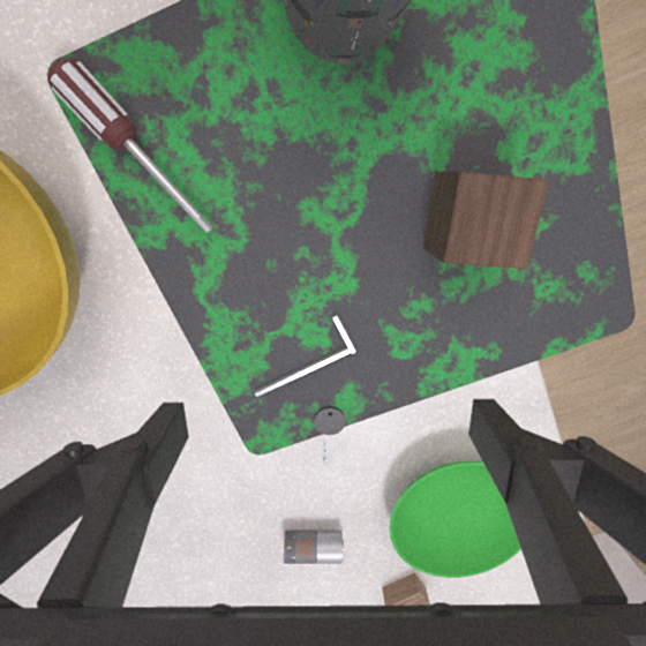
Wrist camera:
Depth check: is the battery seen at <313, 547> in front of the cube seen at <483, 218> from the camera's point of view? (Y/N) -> N
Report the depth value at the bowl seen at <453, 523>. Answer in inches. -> 14.5 in
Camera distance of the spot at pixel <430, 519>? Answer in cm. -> 36.7 cm
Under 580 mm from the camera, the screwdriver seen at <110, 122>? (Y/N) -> Y
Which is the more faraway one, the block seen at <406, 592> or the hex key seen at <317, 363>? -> The block
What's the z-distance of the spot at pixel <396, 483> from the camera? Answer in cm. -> 35.8 cm
